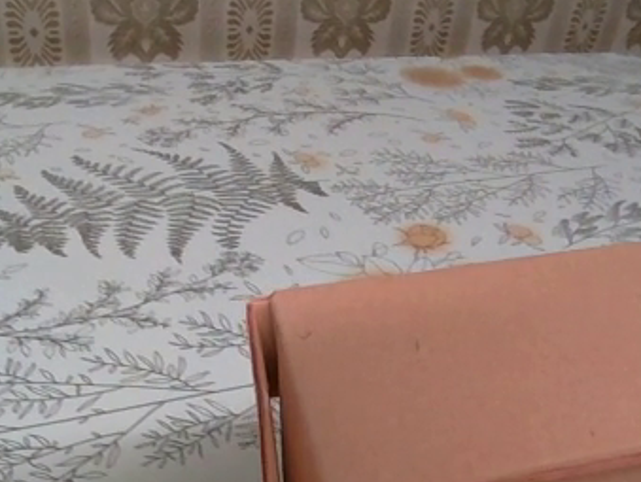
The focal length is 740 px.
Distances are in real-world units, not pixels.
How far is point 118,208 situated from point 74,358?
0.096 meters

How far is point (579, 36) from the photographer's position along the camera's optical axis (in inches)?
24.68

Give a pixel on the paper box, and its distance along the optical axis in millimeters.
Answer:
[579, 375], 80 millimeters

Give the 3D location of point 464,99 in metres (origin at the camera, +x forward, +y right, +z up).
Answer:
(0.469, 0.088, 0.086)

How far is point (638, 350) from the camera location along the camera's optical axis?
0.272ft

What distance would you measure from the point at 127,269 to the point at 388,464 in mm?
215

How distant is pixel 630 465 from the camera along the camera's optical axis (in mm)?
72

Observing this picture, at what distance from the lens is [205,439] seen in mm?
204

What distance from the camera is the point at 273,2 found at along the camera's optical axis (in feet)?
1.695

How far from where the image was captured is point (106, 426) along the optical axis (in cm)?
20.3

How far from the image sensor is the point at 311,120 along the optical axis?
1.363 feet

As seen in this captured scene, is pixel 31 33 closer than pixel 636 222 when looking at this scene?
No

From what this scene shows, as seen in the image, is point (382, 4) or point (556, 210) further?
point (382, 4)

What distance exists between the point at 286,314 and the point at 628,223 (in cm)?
29.8

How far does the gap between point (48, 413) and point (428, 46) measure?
0.451 m

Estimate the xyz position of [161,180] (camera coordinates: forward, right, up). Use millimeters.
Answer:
(334, -72, 27)

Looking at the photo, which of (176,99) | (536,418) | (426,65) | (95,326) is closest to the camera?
(536,418)

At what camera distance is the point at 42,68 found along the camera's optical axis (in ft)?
1.436
